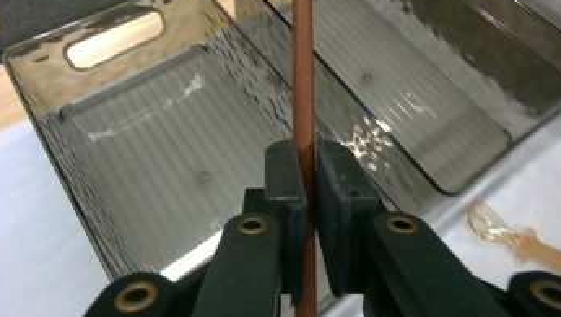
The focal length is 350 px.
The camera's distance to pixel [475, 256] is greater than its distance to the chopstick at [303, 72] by 19 centimeters.
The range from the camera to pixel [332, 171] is 9 centimeters.
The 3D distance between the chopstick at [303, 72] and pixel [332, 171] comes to 3 centimeters.
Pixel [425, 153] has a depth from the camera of 32 centimeters.
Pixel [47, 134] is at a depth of 23 centimeters.
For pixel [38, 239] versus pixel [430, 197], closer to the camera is pixel [430, 197].
